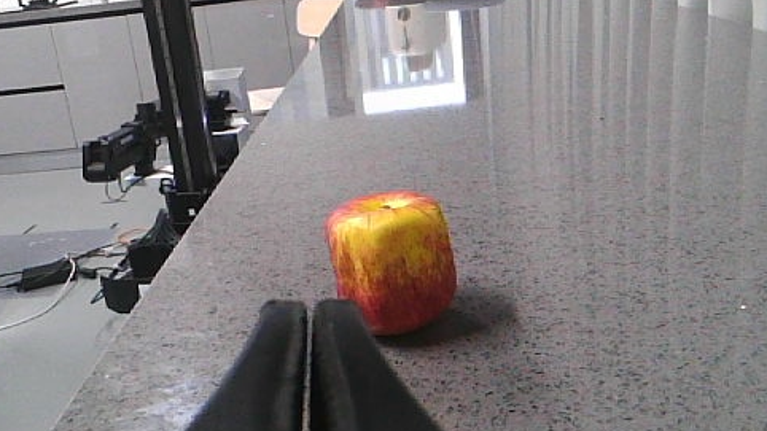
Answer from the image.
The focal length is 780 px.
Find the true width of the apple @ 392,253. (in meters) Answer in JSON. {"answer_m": 0.058}
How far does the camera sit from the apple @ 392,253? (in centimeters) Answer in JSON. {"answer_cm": 37.4}
